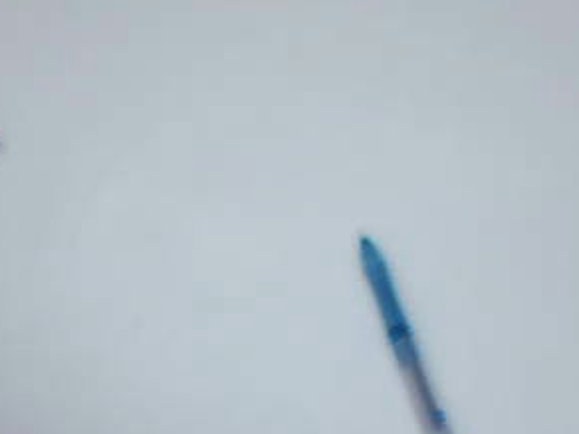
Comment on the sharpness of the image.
Blurry and low in detail
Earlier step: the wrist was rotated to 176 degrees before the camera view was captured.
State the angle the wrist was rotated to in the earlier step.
The wrist was rotated to 176 degrees.
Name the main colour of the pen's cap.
Blue
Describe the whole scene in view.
A single pen lies on a plain, pale surface, towards the lower right of the view, with its far end close to the bottom edge. The rest of the surface is almost entirely empty, apart from a tiny dark spot at the left edge.
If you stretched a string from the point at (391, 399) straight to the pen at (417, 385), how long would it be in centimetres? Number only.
1.2
